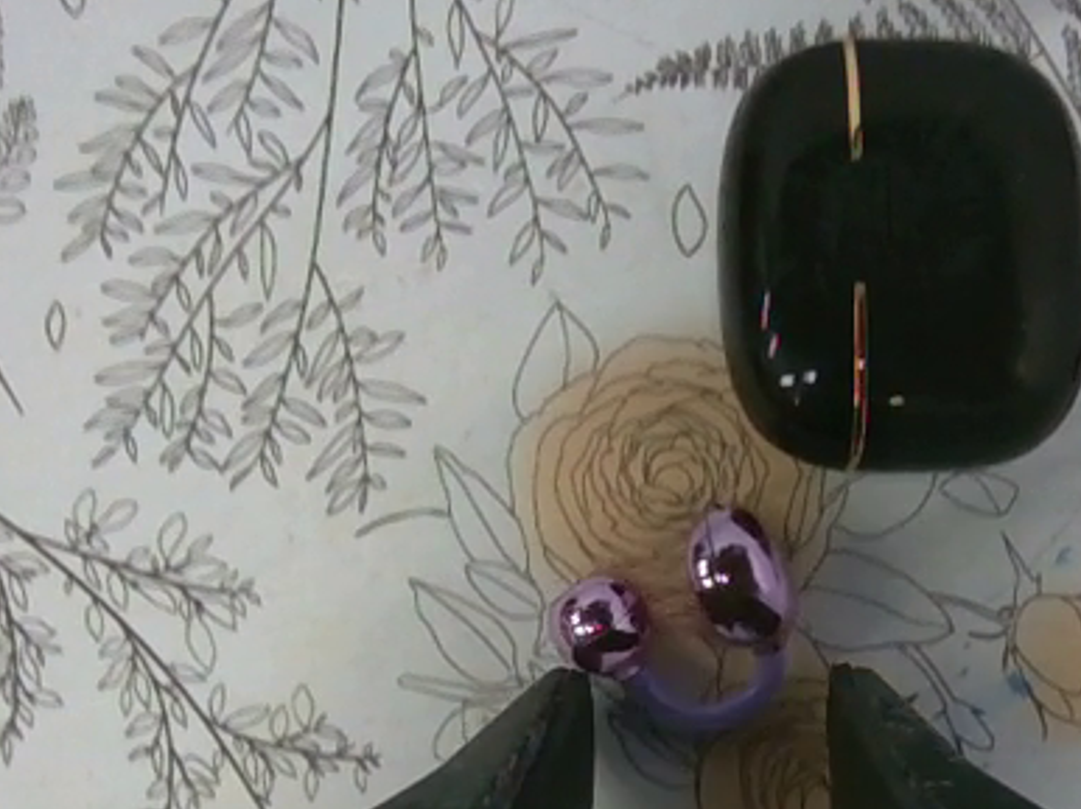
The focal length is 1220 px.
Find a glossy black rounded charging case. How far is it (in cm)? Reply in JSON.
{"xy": [936, 219], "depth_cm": 14.1}
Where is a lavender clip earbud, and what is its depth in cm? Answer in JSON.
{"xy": [740, 583], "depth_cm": 15.3}
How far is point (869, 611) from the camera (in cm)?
15.8
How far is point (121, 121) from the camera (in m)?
0.161
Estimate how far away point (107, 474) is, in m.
0.156
